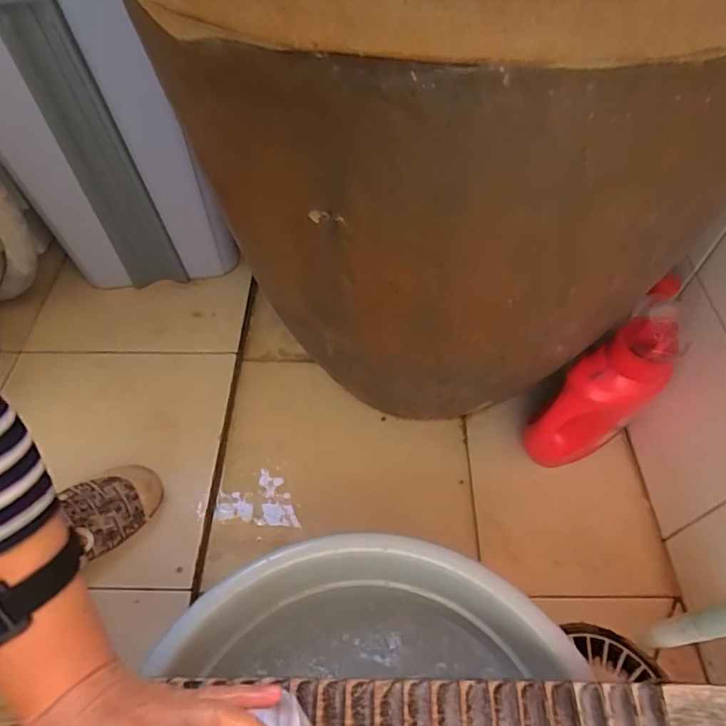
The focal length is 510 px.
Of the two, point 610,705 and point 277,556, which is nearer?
point 610,705

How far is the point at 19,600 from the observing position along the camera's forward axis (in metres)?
0.29

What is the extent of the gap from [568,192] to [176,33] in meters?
0.21

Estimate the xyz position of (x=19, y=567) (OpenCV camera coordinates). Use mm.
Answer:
(-197, 117, 293)

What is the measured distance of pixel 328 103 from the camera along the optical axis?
0.752 feet

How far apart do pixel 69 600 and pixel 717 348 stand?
23.97 inches

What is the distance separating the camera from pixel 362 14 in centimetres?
20.3

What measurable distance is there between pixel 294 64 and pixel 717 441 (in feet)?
1.80

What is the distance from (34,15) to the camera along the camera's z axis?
1.494 ft

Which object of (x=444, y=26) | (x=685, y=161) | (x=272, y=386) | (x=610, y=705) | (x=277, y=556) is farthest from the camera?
(x=272, y=386)

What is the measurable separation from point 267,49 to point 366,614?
45.1 cm

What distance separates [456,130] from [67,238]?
633 mm

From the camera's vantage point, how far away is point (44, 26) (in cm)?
46.3

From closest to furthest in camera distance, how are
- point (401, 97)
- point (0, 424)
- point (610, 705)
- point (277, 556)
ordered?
point (401, 97)
point (0, 424)
point (610, 705)
point (277, 556)

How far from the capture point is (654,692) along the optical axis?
0.36 meters

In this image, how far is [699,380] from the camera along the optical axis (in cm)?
54.9

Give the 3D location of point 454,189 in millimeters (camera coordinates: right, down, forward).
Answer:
(47, -89, 262)

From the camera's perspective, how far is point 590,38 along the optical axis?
193 millimetres

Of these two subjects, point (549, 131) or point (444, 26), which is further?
point (549, 131)

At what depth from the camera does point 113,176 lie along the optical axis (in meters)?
0.59

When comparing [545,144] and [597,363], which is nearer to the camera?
[545,144]

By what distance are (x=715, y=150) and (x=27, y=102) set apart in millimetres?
596

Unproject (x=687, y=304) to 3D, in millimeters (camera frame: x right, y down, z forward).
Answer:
(333, -60, 523)
